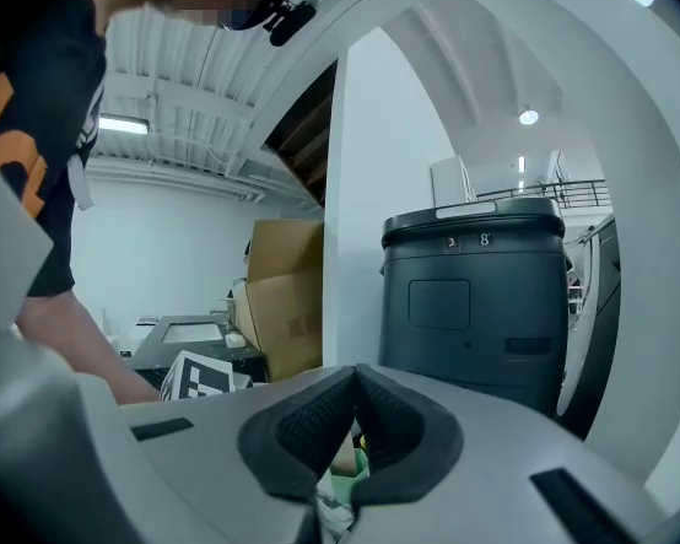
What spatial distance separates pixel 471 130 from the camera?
3.31m

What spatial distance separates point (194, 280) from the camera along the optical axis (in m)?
2.64

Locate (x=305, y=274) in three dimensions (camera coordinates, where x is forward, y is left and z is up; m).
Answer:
(0.850, 0.162, -0.011)

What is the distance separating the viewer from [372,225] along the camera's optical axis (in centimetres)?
80.9

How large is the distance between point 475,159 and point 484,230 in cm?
603.7

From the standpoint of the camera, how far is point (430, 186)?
4.420 feet

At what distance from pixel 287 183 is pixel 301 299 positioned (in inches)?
107.09

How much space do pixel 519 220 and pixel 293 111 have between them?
7.112 ft

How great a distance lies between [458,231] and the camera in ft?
1.28

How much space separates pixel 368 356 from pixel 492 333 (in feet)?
1.80

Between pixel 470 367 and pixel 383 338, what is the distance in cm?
26.0

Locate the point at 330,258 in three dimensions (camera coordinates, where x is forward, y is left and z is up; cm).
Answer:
(71.3, 3.6, 5.2)

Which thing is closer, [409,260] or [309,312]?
[409,260]

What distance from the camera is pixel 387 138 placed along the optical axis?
938 millimetres

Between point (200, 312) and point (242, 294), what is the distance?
2741 mm

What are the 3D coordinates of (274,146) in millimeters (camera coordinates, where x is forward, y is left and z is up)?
(1952, 821, 1502)

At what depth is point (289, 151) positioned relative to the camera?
2.02 metres

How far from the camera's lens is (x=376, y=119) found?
2.862ft

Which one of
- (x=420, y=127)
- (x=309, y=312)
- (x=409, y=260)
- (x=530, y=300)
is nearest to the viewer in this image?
(x=530, y=300)

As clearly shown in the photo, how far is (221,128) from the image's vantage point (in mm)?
1726

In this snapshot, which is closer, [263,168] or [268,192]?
[263,168]

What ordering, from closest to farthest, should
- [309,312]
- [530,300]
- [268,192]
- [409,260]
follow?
[530,300]
[409,260]
[309,312]
[268,192]

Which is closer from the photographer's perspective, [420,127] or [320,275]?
[320,275]
